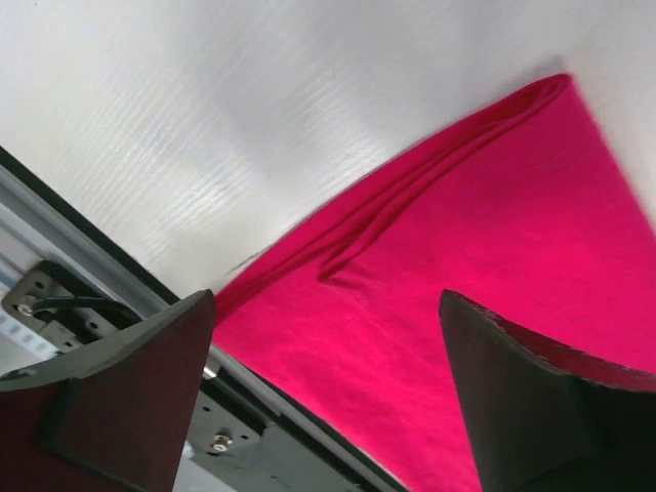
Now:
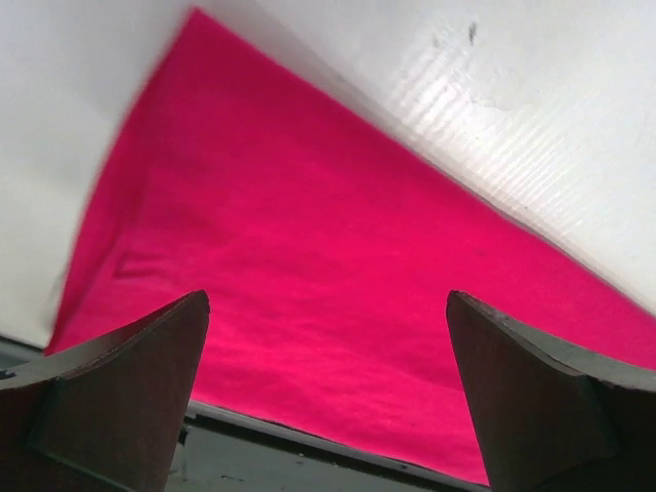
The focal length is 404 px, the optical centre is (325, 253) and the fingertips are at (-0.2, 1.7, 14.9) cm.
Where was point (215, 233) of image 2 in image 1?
[439, 270]
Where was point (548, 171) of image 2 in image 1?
out of view
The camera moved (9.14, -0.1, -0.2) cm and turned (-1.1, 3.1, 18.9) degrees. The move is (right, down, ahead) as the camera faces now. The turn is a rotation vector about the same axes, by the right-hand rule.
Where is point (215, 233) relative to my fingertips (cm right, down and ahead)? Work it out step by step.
In image 1: (439, 270)
Lens distortion: small
With the camera's turn undone = (439, 270) rotated by (1.1, -3.1, -18.9) degrees = (414, 228)
Parallax in x = 414 - 215 = 199 px
Pixels from centre = 414 - 325 = 89 px
Depth = (focal length * move right - pixels from centre * move ahead) / parallax = (404 * 9.14 - 89 * (-0.2)) / 199 = (3692.56 - (-17.8)) / 199 = 3710.36 / 199 = 18.6 cm
Right of the camera = (x - centre x) * depth / focal length = (215 - 325) * 18.6 / 404 = -5.1 cm
Down from the camera = (y - centre y) * depth / focal length = (233 - 253) * 18.6 / 404 = -0.9 cm
From the fingertips = (right, down, depth) - fingertips = (-5.1, -0.9, 18.6) - (-0.2, 1.7, 14.9) = (-4.9, -2.6, 3.7) cm
Between the fingers? no
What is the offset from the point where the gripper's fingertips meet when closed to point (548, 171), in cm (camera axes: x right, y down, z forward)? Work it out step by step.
In image 1: out of view, so can't triangulate
Estimated depth ~ 17.6 cm
Right of the camera ~ 9.9 cm
Down from the camera ~ -3.6 cm
From the fingertips = (right, down, depth) - fingertips = (9.9, -3.6, 17.6) - (-0.2, 1.7, 14.9) = (10.1, -5.3, 2.7) cm
Between the fingers? no
